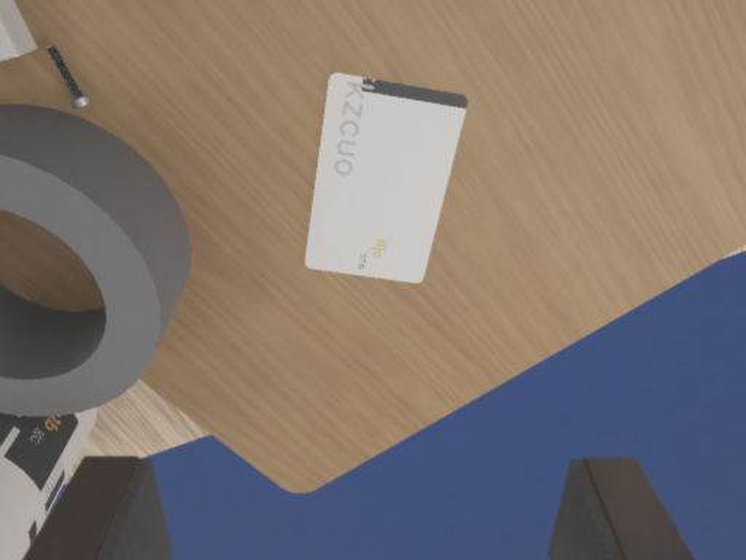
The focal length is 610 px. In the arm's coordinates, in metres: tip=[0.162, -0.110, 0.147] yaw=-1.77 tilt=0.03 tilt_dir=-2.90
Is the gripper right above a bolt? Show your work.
Bolt: at (69, 80)
Spot straight below the gripper: (359, 157)
Offset right in the picture ~ -0.106 m
Offset up in the picture ~ 0.031 m
Picture right, in the arm's axes = (cos(yaw), sin(yaw)) = (cos(-1.77), sin(-1.77)) = (-0.198, -0.980)
Picture up, in the arm's axes = (-sin(yaw), cos(yaw)) = (0.980, -0.198)
Move = offset right * picture right + offset up * picture up = -0.106 * (-0.198, -0.980) + 0.031 * (0.980, -0.198) = (0.051, 0.098) m
New position = tip + move = (0.162, -0.110) + (0.051, 0.098) = (0.213, -0.012) m
Distance to move = sqrt(0.051**2 + 0.098**2) = 0.110 m
Lined up (within 0.02 m)? 0.110 >= 0.02, so no
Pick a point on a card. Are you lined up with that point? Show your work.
Card: at (382, 177)
Spot straight below the gripper: (359, 157)
Offset right in the picture ~ 0.010 m
Offset up in the picture ~ -0.009 m
Picture right, in the arm's axes = (cos(yaw), sin(yaw)) = (cos(-1.77), sin(-1.77)) = (-0.198, -0.980)
Picture up, in the arm's axes = (-sin(yaw), cos(yaw)) = (0.980, -0.198)
Move = offset right * picture right + offset up * picture up = 0.010 * (-0.198, -0.980) + (-0.009) * (0.980, -0.198) = (-0.011, -0.008) m
New position = tip + move = (0.162, -0.110) + (-0.011, -0.008) = (0.151, -0.118) m
Distance to move = sqrt((-0.011)**2 + (-0.008)**2) = 0.014 m
Lined up (within 0.02 m)? 0.014 < 0.02, so yes
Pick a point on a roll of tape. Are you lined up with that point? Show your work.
Roll of tape: at (115, 242)
Spot straight below the gripper: (359, 157)
Offset right in the picture ~ -0.084 m
Offset up in the picture ~ -0.014 m
Picture right, in the arm's axes = (cos(yaw), sin(yaw)) = (cos(-1.77), sin(-1.77)) = (-0.198, -0.980)
Picture up, in the arm's axes = (-sin(yaw), cos(yaw)) = (0.980, -0.198)
Move = offset right * picture right + offset up * picture up = -0.084 * (-0.198, -0.980) + (-0.014) * (0.980, -0.198) = (0.003, 0.085) m
New position = tip + move = (0.162, -0.110) + (0.003, 0.085) = (0.165, -0.025) m
Distance to move = sqrt(0.003**2 + 0.085**2) = 0.085 m
Lined up (within 0.02 m)? 0.085 >= 0.02, so no
